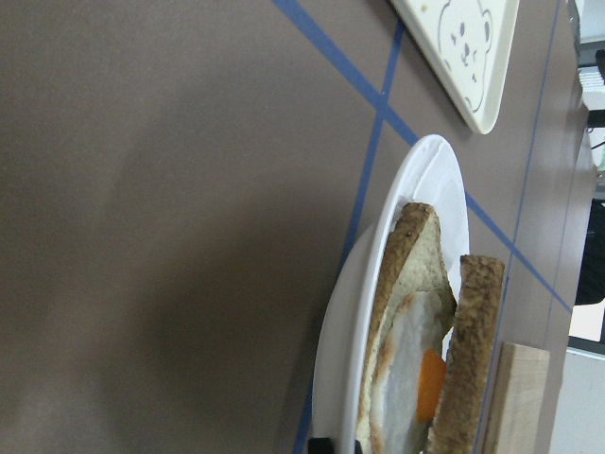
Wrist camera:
(1) The bread seen at (470,359) vs the point at (352,170), which is nearer the lens? Reply in plain English.
Solution: I'd say the bread seen at (470,359).
(2) Say which is more distant from the camera: the white plate seen at (338,321) or the egg-topped slice seen at (401,283). Reply in plain English.
Solution: That would be the egg-topped slice.
(3) Of the bear-printed tray seen at (428,22) and the point at (435,327), which one is farther from the camera? Reply in plain English.
Solution: Looks like the bear-printed tray seen at (428,22).
